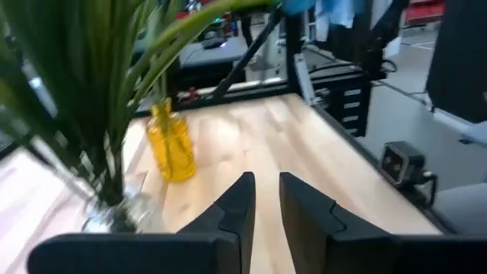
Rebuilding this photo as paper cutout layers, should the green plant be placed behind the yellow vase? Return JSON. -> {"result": "no"}
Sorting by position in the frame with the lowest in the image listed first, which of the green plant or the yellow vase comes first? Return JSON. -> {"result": "the yellow vase"}
